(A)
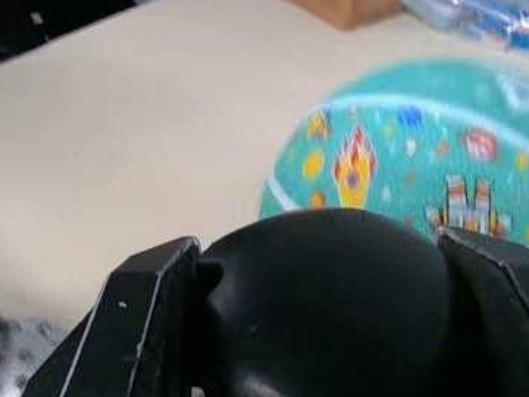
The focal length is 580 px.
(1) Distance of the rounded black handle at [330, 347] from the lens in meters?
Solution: 0.074 m.
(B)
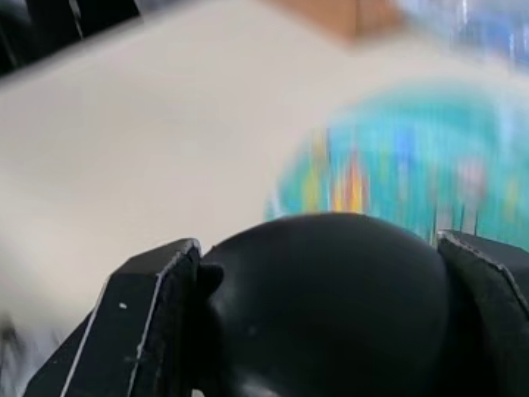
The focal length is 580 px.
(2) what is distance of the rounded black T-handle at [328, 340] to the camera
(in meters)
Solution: 0.073 m.
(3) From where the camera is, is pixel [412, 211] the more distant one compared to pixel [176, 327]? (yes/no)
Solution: Yes.
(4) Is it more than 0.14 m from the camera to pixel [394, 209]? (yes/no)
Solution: Yes.
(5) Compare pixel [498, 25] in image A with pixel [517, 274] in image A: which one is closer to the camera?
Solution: Pixel [517, 274] in image A.
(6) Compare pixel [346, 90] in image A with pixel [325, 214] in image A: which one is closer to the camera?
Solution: Pixel [325, 214] in image A.
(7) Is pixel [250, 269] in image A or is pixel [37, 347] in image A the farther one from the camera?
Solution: Pixel [37, 347] in image A.
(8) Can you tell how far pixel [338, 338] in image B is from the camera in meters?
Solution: 0.073 m.
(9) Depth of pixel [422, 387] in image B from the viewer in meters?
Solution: 0.071 m.
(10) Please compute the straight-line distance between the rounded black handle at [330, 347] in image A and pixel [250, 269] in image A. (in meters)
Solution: 0.018 m.
